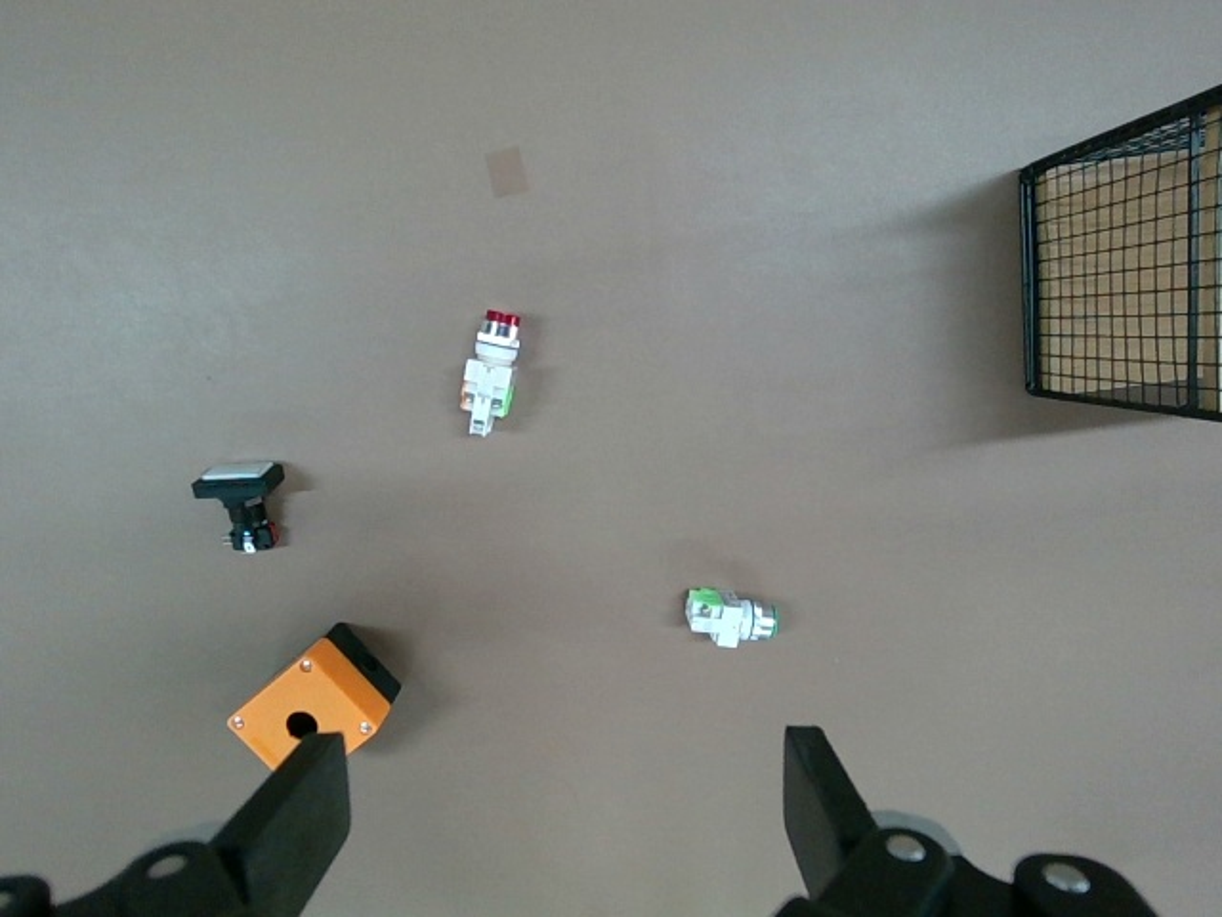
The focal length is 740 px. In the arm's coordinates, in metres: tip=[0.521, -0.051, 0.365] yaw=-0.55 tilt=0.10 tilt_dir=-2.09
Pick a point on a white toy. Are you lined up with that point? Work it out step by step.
White toy: at (489, 373)
Spot straight below the gripper: (600, 457)
Offset right in the picture: about -0.071 m
Offset up in the picture: about 0.062 m
Picture right, in the arm's axes = (cos(yaw), sin(yaw)) = (cos(-0.55), sin(-0.55)) = (0.853, -0.523)
Picture up, in the arm's axes = (-sin(yaw), cos(yaw)) = (0.523, 0.853)
Move = offset right * picture right + offset up * picture up = -0.071 * (0.853, -0.523) + 0.062 * (0.523, 0.853) = (-0.028, 0.090) m
New position = tip + move = (0.521, -0.051) + (-0.028, 0.090) = (0.493, 0.039) m
Distance to move = sqrt((-0.028)^2 + 0.090^2) = 0.094 m
Lined up (within 0.02 m)? 0.094 >= 0.02, so no
